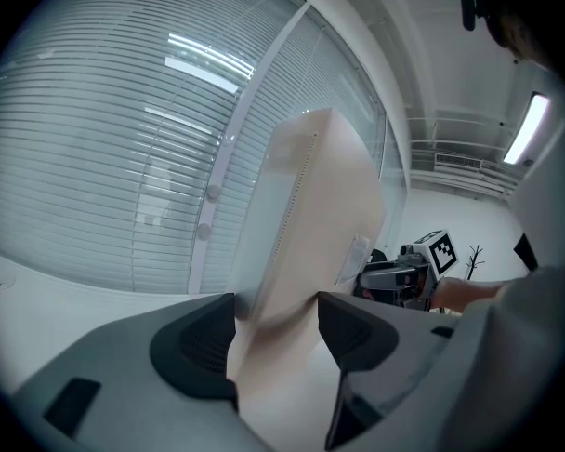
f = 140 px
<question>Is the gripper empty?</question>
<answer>No, it's holding something</answer>
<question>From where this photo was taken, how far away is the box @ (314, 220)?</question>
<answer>7.3 cm</answer>
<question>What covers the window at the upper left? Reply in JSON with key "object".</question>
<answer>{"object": "horizontal blinds"}</answer>
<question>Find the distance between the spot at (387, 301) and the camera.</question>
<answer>20.6 cm</answer>
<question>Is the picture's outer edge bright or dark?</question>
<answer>Dark, especially the corners</answer>
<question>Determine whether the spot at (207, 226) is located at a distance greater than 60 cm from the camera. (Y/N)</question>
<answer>N</answer>
